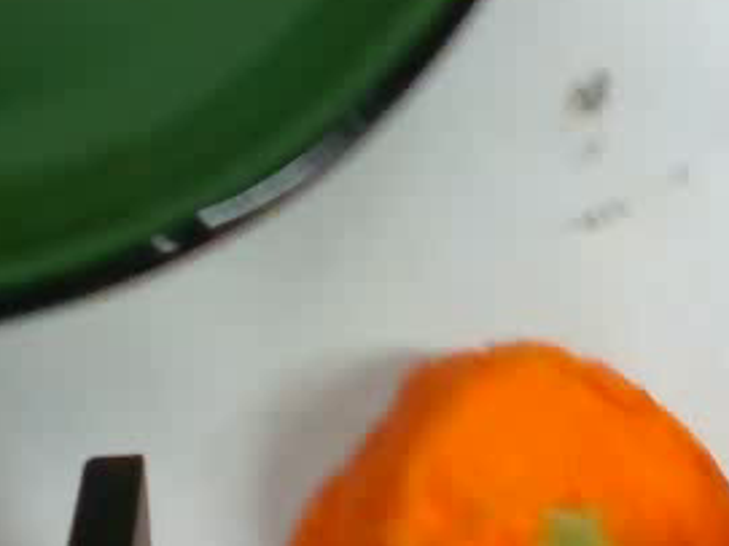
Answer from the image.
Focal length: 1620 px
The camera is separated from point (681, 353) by 0.255 m.
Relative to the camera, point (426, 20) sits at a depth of 0.229 m.
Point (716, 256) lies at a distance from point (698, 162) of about 0.015 m.
